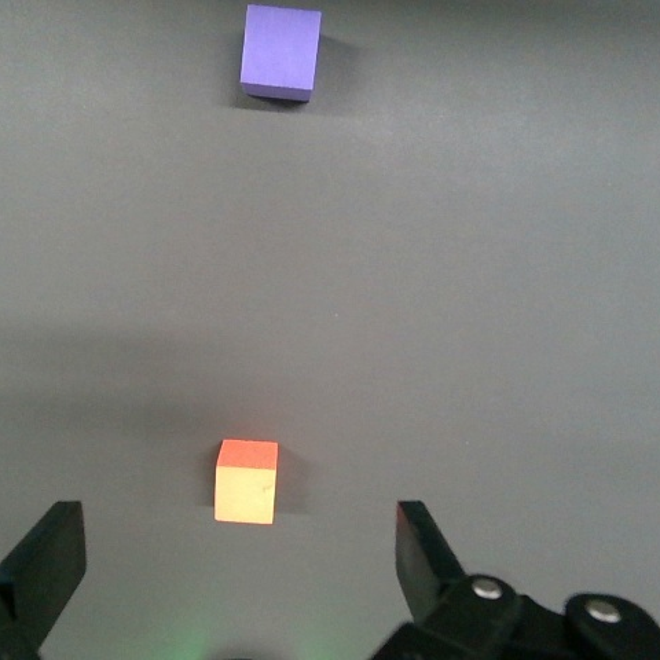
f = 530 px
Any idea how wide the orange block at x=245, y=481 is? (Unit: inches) Maybe 2.4 inches.
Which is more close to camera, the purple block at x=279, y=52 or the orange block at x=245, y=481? The purple block is closer.
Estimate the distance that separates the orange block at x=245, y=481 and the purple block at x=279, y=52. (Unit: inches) 15.7 inches
